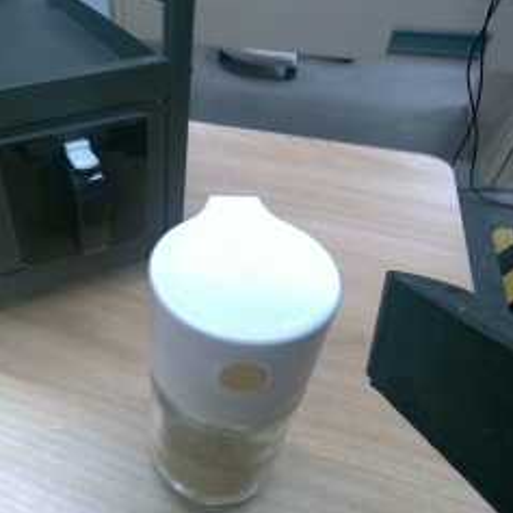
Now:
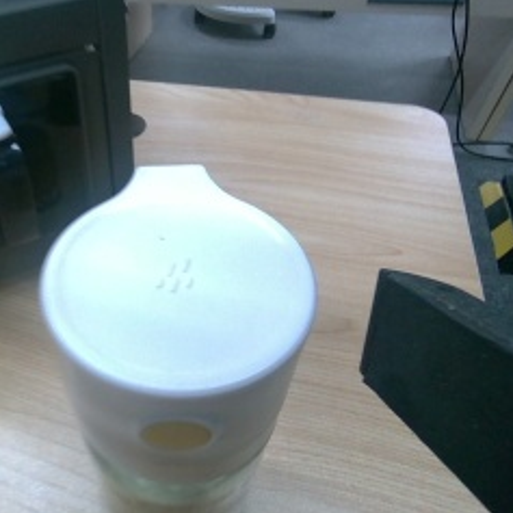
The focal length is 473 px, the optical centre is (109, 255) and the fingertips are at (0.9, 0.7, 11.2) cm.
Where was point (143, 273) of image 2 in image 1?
[222, 266]
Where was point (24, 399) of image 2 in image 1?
[84, 383]
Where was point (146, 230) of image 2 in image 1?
[221, 239]
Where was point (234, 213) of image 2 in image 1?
[283, 231]
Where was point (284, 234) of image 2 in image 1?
[320, 249]
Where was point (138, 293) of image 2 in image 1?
[219, 278]
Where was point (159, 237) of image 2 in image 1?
[231, 244]
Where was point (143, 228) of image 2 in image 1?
[220, 237]
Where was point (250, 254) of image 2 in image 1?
[295, 259]
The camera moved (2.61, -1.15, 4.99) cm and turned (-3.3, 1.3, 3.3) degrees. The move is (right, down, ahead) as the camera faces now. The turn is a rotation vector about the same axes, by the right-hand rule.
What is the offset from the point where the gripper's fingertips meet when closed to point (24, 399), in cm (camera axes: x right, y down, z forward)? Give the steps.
Same point in image 1: (84, 383)
Lens distortion: small
Corrected for the turn = (84, 383) rotated by (3.3, -1.3, -3.3) degrees = (80, 356)
Shift in x = 80 − 24 = 56 px
Pixels from centre = 80 − 109 = -29 px
Depth = (focal length × move right − pixels from centre × move ahead) / shift = (473 × 2.61 − (-29) × 4.99) / 56 = (1234.53 − (-144.71)) / 56 = 1379.24 / 56 = 24.6 cm
Right of the camera = (x − centre x) × depth / focal length = (24 − 109) × 24.6 / 473 = -4.4 cm
Down from the camera = (y − centre y) × depth / focal length = (399 − 255) × 24.6 / 473 = 7.5 cm
From the fingertips = (right, down, depth) − fingertips = (-4.4, 7.5, 24.6) − (0.9, 0.7, 11.2) = (-5.3, 6.8, 13.4) cm
Between the fingers? no
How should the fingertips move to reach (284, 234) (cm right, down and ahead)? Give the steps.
Same point in image 1: (320, 249)
Lens distortion: small
Corrected for the turn = (320, 249) rotated by (3.3, -1.3, -3.3) degrees = (306, 210)
Shift in y = 210 − 234 = -24 px
Pixels from centre = 210 − 255 = -45 px
Depth = (focal length × move down − pixels from centre × move ahead) / shift = (473 × (-1.15) − (-45) × 4.99) / (-24) = (-543.95 − (-224.55)) / (-24) = -319.4 / (-24) = 13.3 cm
Right of the camera = (x − centre x) × depth / focal length = (284 − 109) × 13.3 / 473 = 4.9 cm
Down from the camera = (y − centre y) × depth / focal length = (234 − 255) × 13.3 / 473 = -0.6 cm
From the fingertips = (right, down, depth) − fingertips = (4.9, -0.6, 13.3) − (0.9, 0.7, 11.2) = (4.0, -1.3, 2.1) cm
Between the fingers? no
